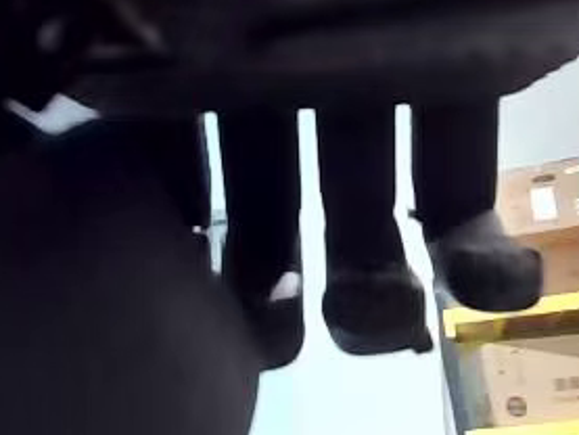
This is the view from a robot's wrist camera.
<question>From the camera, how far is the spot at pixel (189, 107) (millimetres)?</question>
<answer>Roughly 70 mm</answer>
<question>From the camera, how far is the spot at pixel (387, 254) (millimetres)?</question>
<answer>Roughly 130 mm</answer>
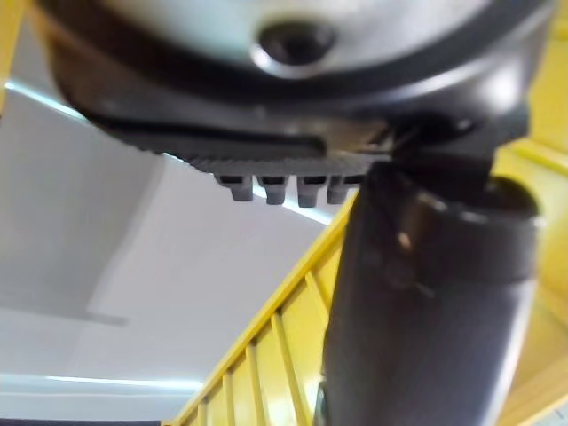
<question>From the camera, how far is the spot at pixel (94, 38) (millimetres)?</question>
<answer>Roughly 40 mm</answer>
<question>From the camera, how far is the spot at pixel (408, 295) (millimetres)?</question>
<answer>Roughly 49 mm</answer>
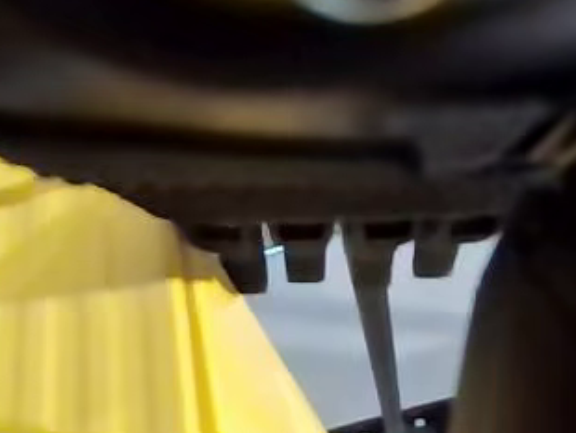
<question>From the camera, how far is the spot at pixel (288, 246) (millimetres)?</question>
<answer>Roughly 96 mm</answer>
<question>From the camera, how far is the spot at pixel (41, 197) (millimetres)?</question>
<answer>Roughly 114 mm</answer>
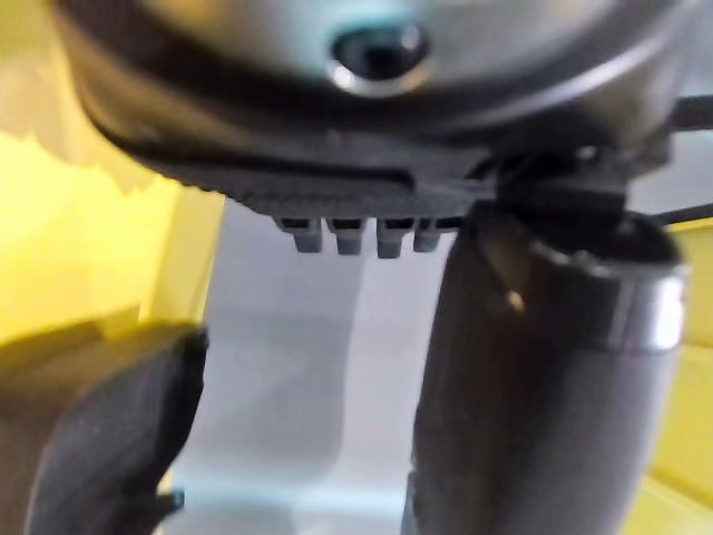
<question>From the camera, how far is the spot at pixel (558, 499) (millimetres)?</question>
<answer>Roughly 52 mm</answer>
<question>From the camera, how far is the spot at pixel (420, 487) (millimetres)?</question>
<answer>Roughly 79 mm</answer>
